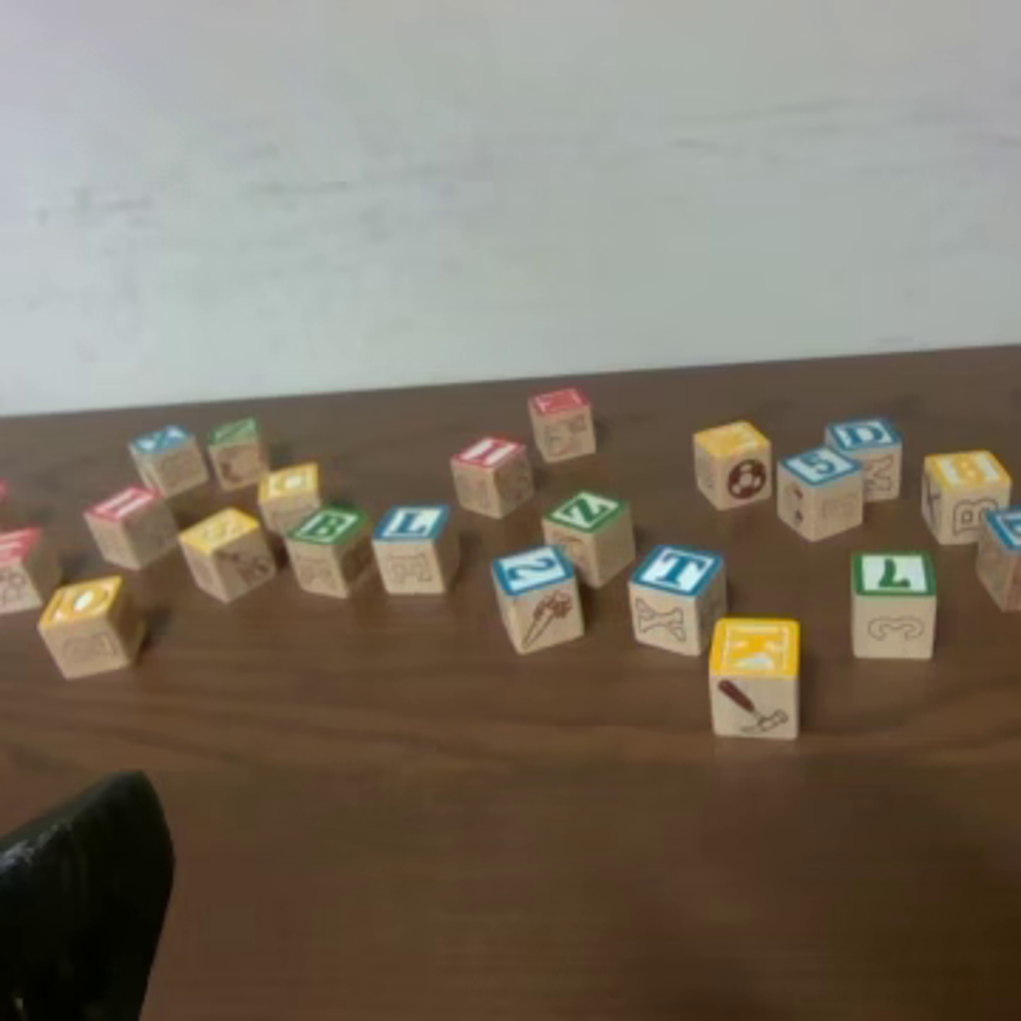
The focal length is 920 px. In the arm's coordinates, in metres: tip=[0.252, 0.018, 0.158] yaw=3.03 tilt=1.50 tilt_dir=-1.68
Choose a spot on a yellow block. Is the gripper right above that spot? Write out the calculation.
Yellow block: at (752, 642)
Where the gripper would land: below the picture
Gap right in the picture: about 0.035 m
Gap up in the picture: about 0.194 m
Picture right, in the arm's axes = (cos(yaw), sin(yaw)) = (cos(3.03), sin(3.03)) = (-0.994, 0.111)
Picture up, in the arm's axes = (-sin(yaw), cos(yaw)) = (-0.111, -0.994)
Move = gap right * picture right + gap up * picture up = 0.035 * (-0.994, 0.111) + 0.194 * (-0.111, -0.994) = (-0.056, -0.189) m
New position = tip + move = (0.252, 0.018) + (-0.056, -0.189) = (0.196, -0.171) m
Distance to move = sqrt((-0.056)^2 + (-0.189)^2) = 0.197 m
Lined up (within 0.02 m)? 0.197 >= 0.02, so no
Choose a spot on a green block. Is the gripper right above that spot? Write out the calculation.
Green block: at (886, 571)
Where the gripper would land: below the picture
Gap right in the picture: about 0.090 m
Gap up in the picture: about 0.228 m
Picture right, in the arm's axes = (cos(yaw), sin(yaw)) = (cos(3.03), sin(3.03)) = (-0.994, 0.111)
Picture up, in the arm's axes = (-sin(yaw), cos(yaw)) = (-0.111, -0.994)
Move = gap right * picture right + gap up * picture up = 0.090 * (-0.994, 0.111) + 0.228 * (-0.111, -0.994) = (-0.115, -0.217) m
New position = tip + move = (0.252, 0.018) + (-0.115, -0.217) = (0.137, -0.199) m
Distance to move = sqrt((-0.115)^2 + (-0.217)^2) = 0.246 m
Lined up (within 0.02 m)? 0.246 >= 0.02, so no
